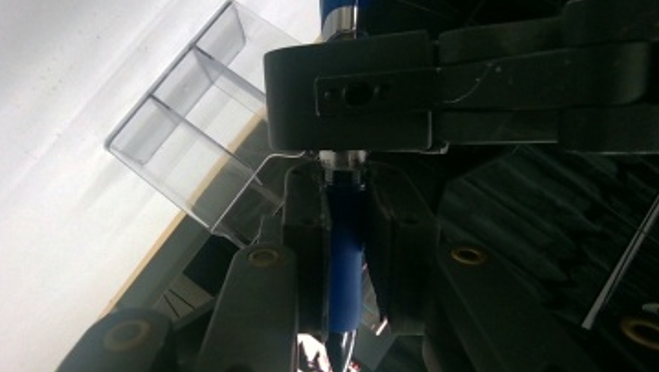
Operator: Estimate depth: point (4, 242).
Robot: 0.21 m
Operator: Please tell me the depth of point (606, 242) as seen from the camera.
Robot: 2.16 m
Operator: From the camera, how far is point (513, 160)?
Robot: 2.19 m
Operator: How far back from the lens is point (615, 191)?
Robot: 2.18 m
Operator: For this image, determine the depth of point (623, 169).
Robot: 2.18 m
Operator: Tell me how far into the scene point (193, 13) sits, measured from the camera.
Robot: 0.23 m
